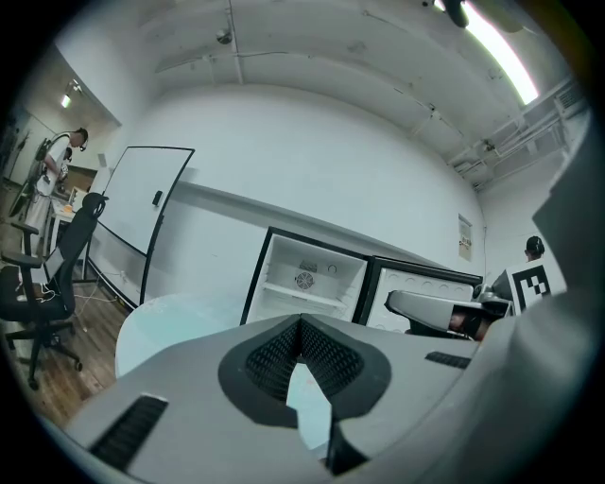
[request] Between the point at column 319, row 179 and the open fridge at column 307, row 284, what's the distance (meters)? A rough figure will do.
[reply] Looks like 0.84m.
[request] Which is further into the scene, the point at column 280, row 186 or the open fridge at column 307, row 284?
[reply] The point at column 280, row 186 is the farther one.
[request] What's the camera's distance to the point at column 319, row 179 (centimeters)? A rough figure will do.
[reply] The depth is 110cm.
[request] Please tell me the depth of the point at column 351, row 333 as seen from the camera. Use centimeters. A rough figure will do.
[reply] The camera is 7cm from the point at column 351, row 333.
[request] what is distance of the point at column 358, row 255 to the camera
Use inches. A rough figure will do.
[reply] The camera is 21in from the point at column 358, row 255.
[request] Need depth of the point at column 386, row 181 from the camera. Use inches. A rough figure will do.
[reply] I'd estimate 46in.
